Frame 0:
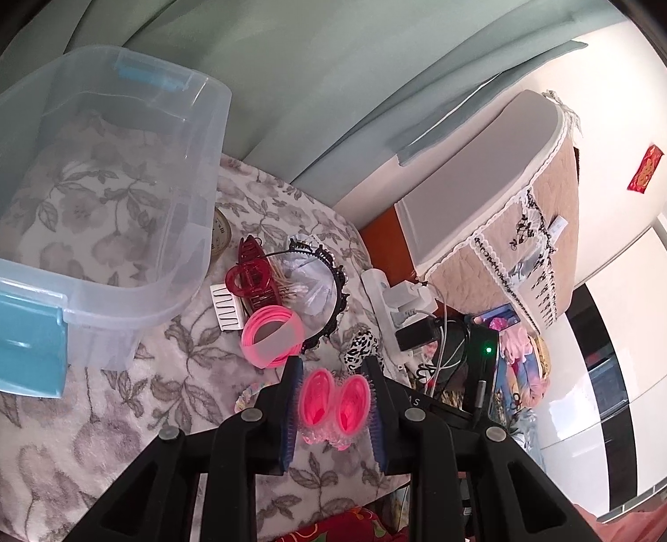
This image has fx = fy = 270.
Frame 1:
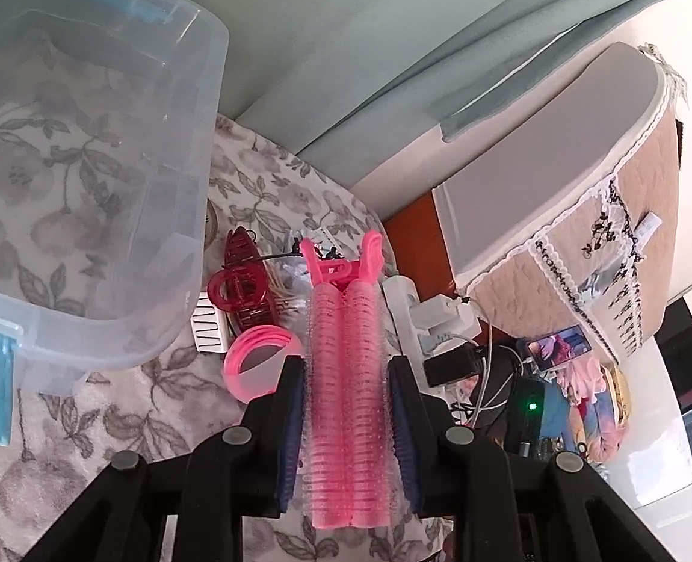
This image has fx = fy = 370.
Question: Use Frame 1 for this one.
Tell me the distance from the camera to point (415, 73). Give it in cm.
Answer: Point (415, 73) appears at a camera distance of 41.5 centimetres.

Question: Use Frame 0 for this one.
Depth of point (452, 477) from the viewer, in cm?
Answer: The depth at point (452, 477) is 4.7 centimetres.

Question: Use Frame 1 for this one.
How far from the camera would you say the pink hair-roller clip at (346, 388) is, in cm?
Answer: The pink hair-roller clip at (346, 388) has a depth from the camera of 11.3 centimetres.

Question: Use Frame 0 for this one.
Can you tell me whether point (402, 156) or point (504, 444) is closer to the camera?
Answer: Between point (402, 156) and point (504, 444), the one closer to the camera is point (504, 444).

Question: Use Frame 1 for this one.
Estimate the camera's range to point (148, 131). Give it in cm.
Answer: Looking through the camera, point (148, 131) is about 34.8 centimetres away.

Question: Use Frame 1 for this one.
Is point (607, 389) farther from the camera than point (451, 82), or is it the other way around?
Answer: Seen from the camera, of point (607, 389) and point (451, 82) the further one is point (607, 389).

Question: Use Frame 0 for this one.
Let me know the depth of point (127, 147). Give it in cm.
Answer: The distance between the camera and point (127, 147) comes out to 29.3 centimetres.

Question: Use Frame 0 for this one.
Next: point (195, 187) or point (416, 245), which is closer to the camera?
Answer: Point (195, 187) and point (416, 245) differ in depth, and the closer of them is point (195, 187).

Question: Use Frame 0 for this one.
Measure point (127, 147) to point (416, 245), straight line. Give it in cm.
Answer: distance from point (127, 147) to point (416, 245) is roughly 54.2 centimetres

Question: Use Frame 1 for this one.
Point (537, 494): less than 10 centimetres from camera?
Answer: Yes

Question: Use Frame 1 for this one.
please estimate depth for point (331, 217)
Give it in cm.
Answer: Point (331, 217) appears at a camera distance of 53.3 centimetres.

